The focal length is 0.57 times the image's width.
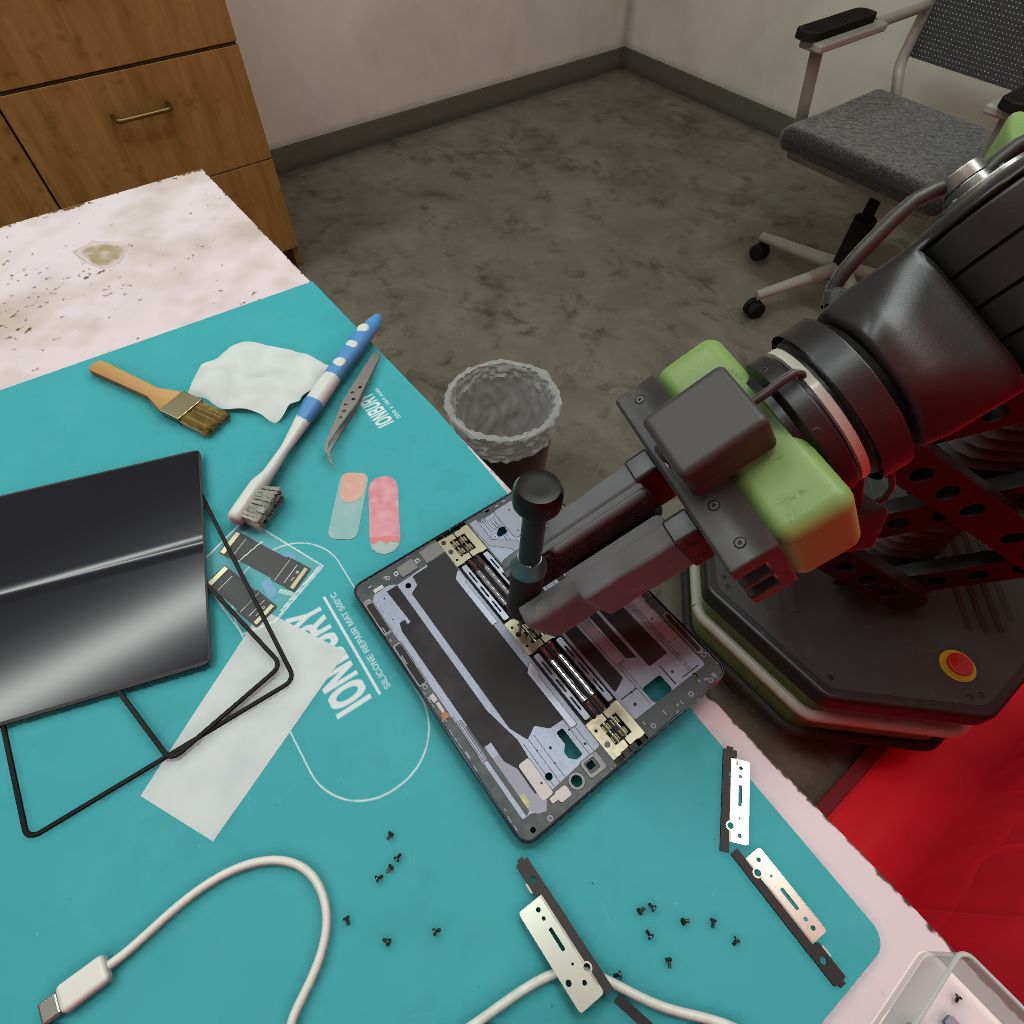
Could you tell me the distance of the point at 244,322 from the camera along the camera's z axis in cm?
46.6

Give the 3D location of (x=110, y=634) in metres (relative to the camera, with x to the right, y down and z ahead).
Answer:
(-0.209, 0.064, 0.310)

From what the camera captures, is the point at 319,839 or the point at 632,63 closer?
the point at 319,839

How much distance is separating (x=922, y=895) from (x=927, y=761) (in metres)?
0.26

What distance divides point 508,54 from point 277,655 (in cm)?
283.5

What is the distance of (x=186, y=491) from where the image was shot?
1.194 feet

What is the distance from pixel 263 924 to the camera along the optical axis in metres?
0.24

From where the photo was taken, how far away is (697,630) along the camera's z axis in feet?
3.38

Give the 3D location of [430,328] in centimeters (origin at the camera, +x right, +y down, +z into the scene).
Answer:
(-22.7, -51.0, 165.7)

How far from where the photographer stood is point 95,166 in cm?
134.6

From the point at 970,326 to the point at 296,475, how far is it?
344 millimetres

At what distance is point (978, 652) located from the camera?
2.794 ft

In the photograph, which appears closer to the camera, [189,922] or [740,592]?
[189,922]

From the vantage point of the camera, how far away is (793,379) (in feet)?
0.71

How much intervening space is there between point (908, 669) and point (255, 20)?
2406 millimetres

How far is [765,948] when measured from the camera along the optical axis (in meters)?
0.24

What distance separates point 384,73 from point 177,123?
1.08 metres

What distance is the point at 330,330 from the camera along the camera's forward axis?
1.513ft

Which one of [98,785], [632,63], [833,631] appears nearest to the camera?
[98,785]

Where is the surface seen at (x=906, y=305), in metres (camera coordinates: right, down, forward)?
(0.137, -0.072, 0.207)

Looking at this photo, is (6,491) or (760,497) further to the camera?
(6,491)

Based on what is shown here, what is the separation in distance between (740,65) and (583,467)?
205.6cm

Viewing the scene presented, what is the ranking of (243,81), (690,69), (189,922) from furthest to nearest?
(690,69)
(243,81)
(189,922)
